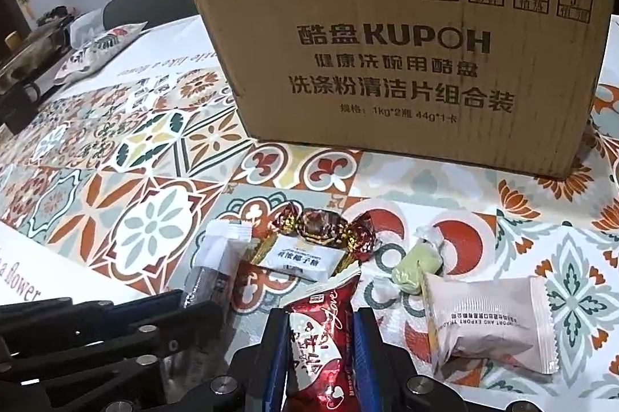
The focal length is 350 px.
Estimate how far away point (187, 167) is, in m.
0.28
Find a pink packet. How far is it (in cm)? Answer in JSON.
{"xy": [487, 322], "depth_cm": 12.5}
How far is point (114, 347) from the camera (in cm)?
10.1
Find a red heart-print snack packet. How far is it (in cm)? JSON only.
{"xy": [320, 344], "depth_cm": 10.8}
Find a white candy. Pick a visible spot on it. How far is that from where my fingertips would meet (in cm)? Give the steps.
Where the fingertips would meet: pixel (323, 320), depth ≈ 12.9 cm
White candy: pixel (301, 262), depth ≈ 18.2 cm
Forward = object depth − fingertip depth = 18.2 − 12.9 = 5.3 cm
Right of the fingertips ≈ -1.1 cm
Down from the fingertips ≈ -1.6 cm
Distance = √(forward² + right² + down²) = √(5.3² + (-1.1)² + (-1.6)²) = 5.6 cm
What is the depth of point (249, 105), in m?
0.24
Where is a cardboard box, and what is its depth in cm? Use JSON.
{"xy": [407, 59], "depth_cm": 16.7}
